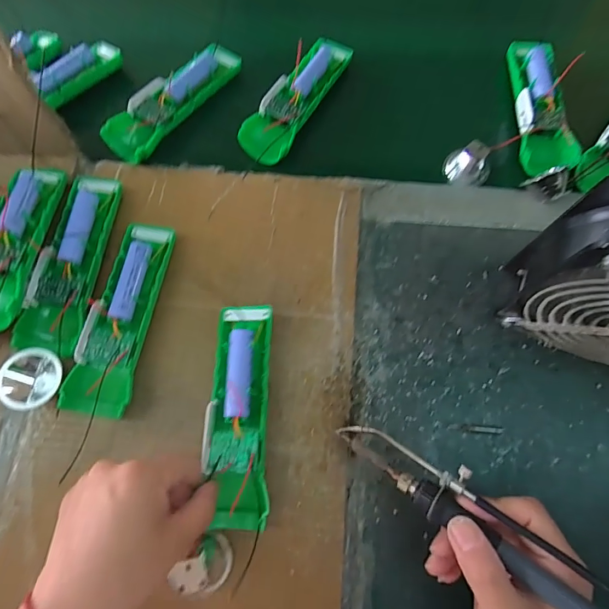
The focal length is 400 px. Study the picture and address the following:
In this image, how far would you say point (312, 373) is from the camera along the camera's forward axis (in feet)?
1.078

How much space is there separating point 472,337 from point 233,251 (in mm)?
220

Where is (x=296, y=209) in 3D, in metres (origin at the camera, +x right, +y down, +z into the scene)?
(-0.007, -0.088, 0.372)

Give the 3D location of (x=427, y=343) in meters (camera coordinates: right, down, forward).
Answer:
(0.104, 0.033, 0.339)

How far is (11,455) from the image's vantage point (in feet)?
1.001

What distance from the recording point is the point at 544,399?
32.2 cm

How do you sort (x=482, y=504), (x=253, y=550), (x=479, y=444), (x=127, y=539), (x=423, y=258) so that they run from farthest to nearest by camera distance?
(x=423, y=258)
(x=479, y=444)
(x=253, y=550)
(x=482, y=504)
(x=127, y=539)

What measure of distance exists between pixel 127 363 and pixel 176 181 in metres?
0.178

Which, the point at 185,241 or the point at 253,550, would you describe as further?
the point at 185,241

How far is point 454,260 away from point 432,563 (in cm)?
23.1

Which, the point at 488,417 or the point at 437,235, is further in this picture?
the point at 437,235

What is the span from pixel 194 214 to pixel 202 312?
9.2 cm

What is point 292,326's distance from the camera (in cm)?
34.3

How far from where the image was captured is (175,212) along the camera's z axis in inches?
14.59

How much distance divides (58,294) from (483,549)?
343 mm

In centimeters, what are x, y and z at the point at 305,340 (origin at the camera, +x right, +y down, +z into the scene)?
(0.1, 3.0, 33.7)

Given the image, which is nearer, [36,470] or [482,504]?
[482,504]

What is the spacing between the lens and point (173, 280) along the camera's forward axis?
1.157ft

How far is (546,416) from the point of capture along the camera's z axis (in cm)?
31.7

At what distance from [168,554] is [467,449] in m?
0.224

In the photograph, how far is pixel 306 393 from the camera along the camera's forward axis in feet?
1.064

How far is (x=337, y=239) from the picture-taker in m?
0.359

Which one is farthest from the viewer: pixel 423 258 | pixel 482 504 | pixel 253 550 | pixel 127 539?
pixel 423 258
